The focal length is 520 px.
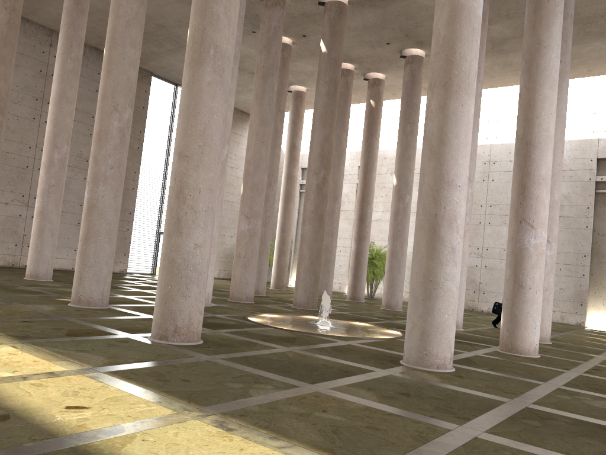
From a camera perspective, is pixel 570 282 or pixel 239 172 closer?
pixel 570 282

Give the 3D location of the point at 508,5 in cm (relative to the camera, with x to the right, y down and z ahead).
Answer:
(671, -723, 1713)

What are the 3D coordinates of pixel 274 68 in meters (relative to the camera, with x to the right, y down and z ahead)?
(-0.96, -5.31, 17.55)

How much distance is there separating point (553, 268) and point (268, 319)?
312 inches

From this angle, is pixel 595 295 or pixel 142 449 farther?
pixel 595 295

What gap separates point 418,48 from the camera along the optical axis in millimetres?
21118

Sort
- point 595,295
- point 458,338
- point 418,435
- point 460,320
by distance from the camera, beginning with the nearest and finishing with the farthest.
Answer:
point 418,435, point 458,338, point 460,320, point 595,295

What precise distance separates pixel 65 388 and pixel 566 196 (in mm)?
23379

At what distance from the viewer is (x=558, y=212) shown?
14480 mm

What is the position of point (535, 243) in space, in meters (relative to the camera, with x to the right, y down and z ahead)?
(4.98, 0.34, 11.26)

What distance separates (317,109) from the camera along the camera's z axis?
57.1 ft

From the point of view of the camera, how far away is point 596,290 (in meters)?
22.6

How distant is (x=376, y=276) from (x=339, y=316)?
10931 millimetres

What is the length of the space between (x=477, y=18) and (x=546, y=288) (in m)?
8.37

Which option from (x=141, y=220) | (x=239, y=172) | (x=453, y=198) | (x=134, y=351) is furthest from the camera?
(x=239, y=172)

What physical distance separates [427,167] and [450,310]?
2336mm

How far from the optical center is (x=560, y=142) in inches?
572

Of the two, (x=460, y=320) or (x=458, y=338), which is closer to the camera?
(x=458, y=338)

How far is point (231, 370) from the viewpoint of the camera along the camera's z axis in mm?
6748

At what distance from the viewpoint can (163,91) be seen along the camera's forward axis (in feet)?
92.9

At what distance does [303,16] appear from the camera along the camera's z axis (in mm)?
19420

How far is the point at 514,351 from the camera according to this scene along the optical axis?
11176 millimetres

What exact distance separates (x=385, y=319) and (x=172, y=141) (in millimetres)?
17307
